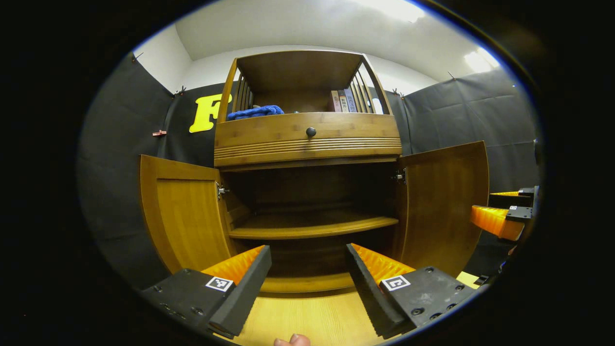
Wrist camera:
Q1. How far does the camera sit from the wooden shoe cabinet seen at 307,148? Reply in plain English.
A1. Depth: 40.5 centimetres.

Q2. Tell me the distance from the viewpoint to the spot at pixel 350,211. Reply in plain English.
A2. Maybe 61.4 centimetres.

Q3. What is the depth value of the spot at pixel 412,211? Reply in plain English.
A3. That's 34.3 centimetres.

